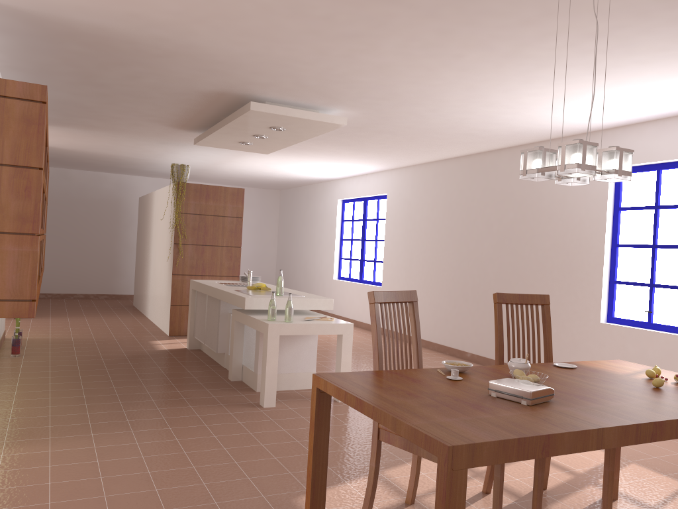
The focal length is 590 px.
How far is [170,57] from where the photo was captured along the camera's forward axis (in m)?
4.06

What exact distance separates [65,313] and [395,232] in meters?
5.33

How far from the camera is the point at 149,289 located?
9200 mm

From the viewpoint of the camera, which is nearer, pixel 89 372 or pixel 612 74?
pixel 612 74

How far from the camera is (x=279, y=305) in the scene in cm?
504

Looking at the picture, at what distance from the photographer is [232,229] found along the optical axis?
793 centimetres

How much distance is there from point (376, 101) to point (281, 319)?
6.49ft

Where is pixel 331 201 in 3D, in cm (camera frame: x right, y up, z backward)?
(-14, 98, -1075)

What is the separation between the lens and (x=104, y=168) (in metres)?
10.8

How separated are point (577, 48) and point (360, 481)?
9.05 feet

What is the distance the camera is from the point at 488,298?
267 inches

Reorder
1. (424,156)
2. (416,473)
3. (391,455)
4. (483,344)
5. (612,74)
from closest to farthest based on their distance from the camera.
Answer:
(416,473) → (391,455) → (612,74) → (483,344) → (424,156)

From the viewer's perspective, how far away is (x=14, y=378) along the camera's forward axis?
4.98m

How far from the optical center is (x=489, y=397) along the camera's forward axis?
212 centimetres

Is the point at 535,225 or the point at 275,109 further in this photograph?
the point at 535,225

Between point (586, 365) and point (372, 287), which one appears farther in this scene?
point (372, 287)

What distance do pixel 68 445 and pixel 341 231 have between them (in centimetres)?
742

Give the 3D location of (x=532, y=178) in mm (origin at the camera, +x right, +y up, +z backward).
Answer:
(818, 320, -2480)

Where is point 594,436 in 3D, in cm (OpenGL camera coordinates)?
(78, -56, -180)

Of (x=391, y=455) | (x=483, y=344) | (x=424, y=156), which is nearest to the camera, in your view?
(x=391, y=455)

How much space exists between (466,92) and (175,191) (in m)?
4.39

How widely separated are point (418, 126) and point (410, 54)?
2084mm

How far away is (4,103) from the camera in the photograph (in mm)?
2942
